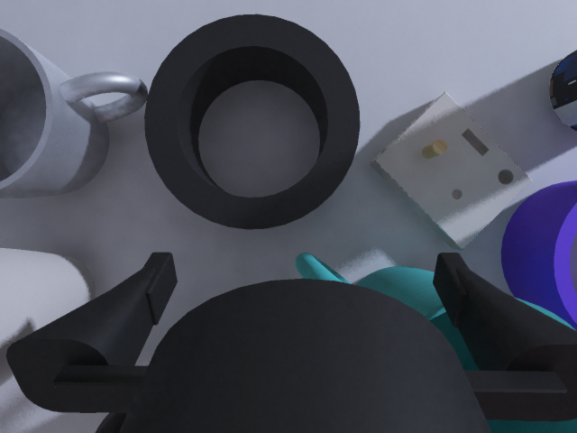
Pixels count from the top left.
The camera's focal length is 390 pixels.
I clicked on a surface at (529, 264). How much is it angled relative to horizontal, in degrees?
90 deg

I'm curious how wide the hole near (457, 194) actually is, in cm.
0.6 centimeters

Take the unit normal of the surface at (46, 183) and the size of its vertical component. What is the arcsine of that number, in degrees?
3 deg

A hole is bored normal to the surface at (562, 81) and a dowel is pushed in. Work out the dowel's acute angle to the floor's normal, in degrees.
90 deg

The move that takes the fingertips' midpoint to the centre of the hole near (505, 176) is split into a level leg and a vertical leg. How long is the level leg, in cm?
13.0 centimeters

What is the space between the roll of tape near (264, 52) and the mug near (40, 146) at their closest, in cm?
0.7 centimeters

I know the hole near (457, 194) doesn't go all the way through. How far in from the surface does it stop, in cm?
0.3 centimeters

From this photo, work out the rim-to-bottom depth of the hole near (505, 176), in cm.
0.9 centimeters

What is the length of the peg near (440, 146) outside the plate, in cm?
1.7 centimeters

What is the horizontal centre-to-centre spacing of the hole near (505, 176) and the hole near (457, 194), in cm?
3.0 centimeters

